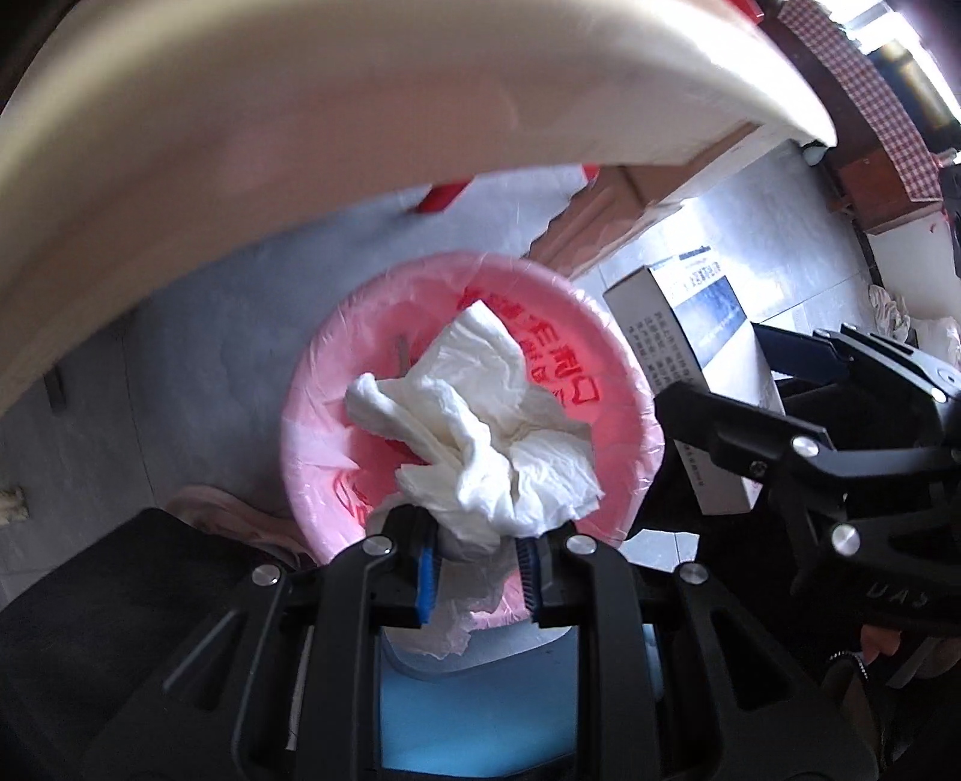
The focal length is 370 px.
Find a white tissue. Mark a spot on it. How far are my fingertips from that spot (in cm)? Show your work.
Where the fingertips would meet: pixel (480, 483), depth ≈ 13.1 cm
White tissue: pixel (509, 467), depth ≈ 9.3 cm
Forward = object depth - fingertip depth = 9.3 - 13.1 = -3.8 cm
Right of the fingertips ≈ 0.7 cm
Down from the fingertips ≈ -1.4 cm
Total distance = sqrt(forward^2 + right^2 + down^2) = sqrt((-3.8)^2 + 0.7^2 + (-1.4)^2) = 4.1 cm
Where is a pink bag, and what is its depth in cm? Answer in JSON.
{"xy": [338, 470], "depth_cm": 27.2}
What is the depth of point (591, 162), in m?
0.178
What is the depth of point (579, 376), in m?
0.309
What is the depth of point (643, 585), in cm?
6.8
